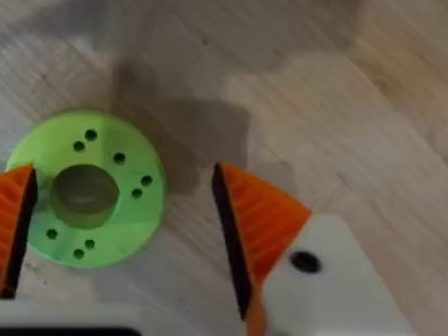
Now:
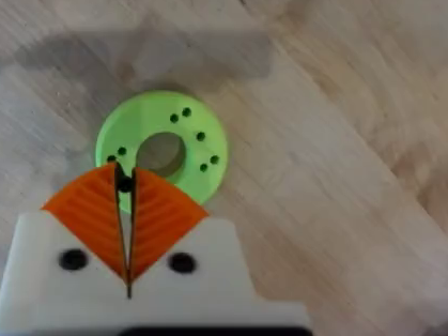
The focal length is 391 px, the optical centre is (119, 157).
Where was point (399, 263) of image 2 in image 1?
out of view
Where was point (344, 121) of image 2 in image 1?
[413, 132]
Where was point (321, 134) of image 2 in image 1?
[380, 148]
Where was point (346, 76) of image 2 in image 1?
[418, 74]
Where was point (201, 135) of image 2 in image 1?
moved
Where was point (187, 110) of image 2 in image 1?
moved
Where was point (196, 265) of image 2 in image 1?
on the gripper
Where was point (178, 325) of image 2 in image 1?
on the gripper
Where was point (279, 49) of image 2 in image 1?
[325, 43]
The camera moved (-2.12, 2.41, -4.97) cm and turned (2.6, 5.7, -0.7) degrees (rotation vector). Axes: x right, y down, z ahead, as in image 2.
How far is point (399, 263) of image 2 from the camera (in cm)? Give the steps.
In image 1: out of view, so can't triangulate
Depth by eye ≈ 32.4 cm
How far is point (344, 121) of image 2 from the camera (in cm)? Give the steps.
In image 1: (413, 132)
Lens distortion: small
Corrected for the turn = (413, 132) rotated by (-2.6, -5.7, 0.7) degrees = (356, 154)
Disparity in y = 154 - 121 = 33 px
Pixels from centre = 154 - 157 = -3 px
Depth = (focal length × move down - pixels from centre × move ahead) / disparity = (391 × 2.41 - (-3) × (-4.97)) / 33 = (942.31 - 14.91) / 33 = 927.4 / 33 = 28.1 cm
